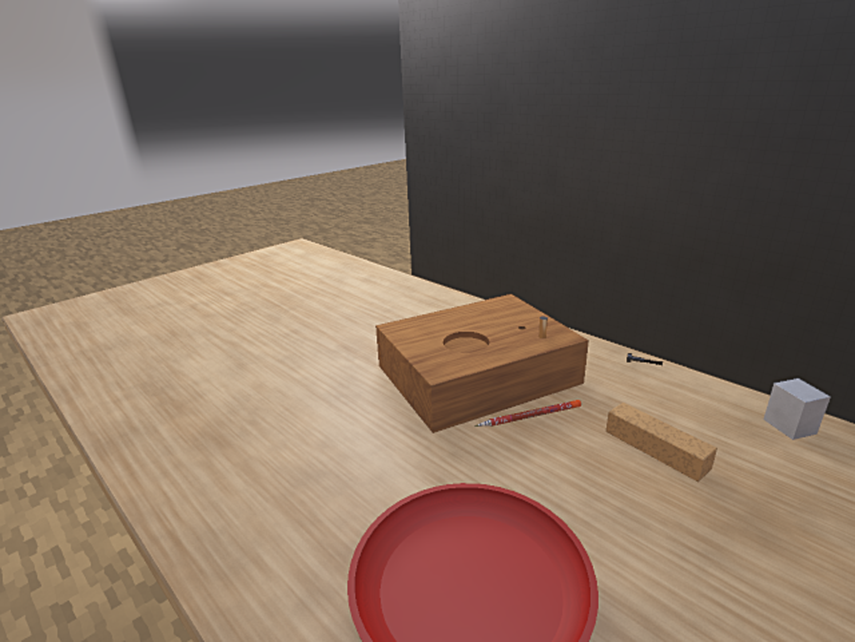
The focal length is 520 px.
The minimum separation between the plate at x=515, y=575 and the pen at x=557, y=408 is 3.8 in.
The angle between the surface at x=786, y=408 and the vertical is 0 degrees.
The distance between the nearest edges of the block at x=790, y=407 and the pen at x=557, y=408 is 6.9 in.
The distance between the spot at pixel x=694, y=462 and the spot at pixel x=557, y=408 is 5.4 in.
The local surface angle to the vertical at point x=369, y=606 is 57 degrees.
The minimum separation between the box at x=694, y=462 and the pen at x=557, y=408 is 1.6 in.
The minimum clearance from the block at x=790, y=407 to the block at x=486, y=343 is 6.9 in.
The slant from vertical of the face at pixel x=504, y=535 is 90 degrees.
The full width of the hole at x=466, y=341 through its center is 2.0 in.
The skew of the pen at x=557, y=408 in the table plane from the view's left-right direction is 17 degrees.
